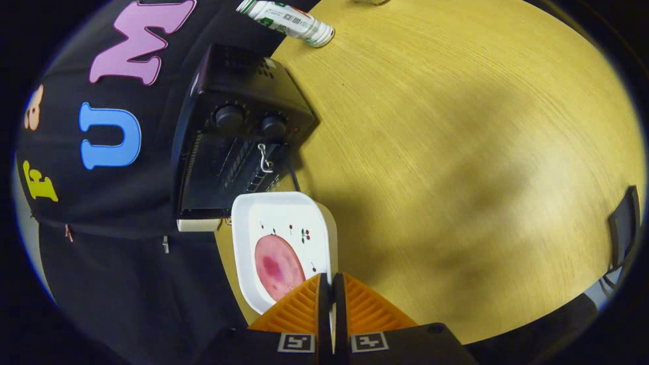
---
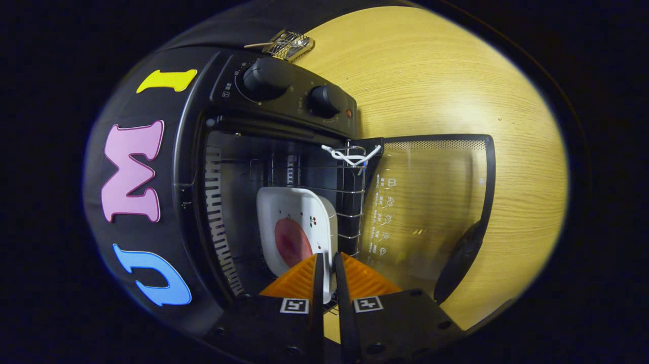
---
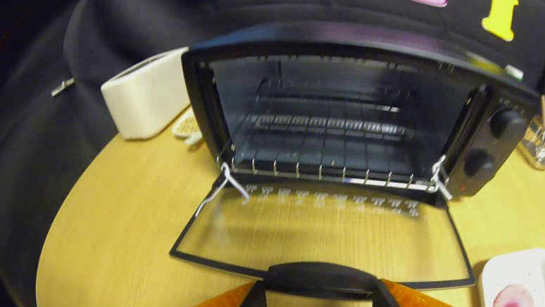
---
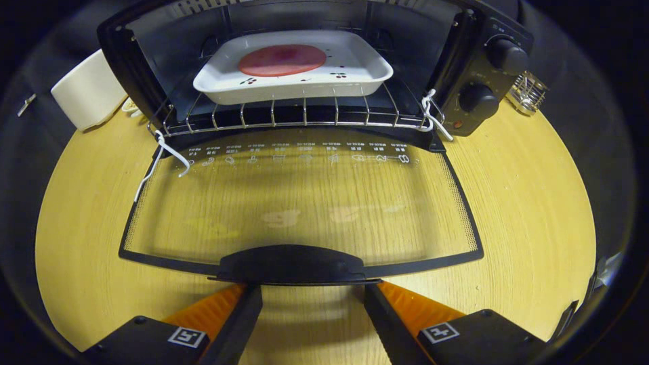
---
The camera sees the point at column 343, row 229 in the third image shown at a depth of 0.215 m.
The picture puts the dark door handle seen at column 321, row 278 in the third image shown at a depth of 0.131 m.
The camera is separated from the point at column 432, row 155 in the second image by 0.138 m.
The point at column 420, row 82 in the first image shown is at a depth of 0.209 m.
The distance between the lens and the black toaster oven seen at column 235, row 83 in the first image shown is 0.236 m.
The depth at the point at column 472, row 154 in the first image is 0.174 m.
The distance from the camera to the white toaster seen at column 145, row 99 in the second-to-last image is 0.368 m.
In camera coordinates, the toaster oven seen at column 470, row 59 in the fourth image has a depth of 0.114 m.
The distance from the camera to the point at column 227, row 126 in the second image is 0.084 m.
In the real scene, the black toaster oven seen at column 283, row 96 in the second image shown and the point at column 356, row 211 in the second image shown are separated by 0.135 m, point to point.
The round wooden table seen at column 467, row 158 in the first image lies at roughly 0.177 m from the camera.
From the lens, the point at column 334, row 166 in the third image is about 0.211 m away.
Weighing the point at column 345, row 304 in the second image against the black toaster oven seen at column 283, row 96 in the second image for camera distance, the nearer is the point at column 345, row 304 in the second image.
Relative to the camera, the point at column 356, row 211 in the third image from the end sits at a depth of 0.164 m.
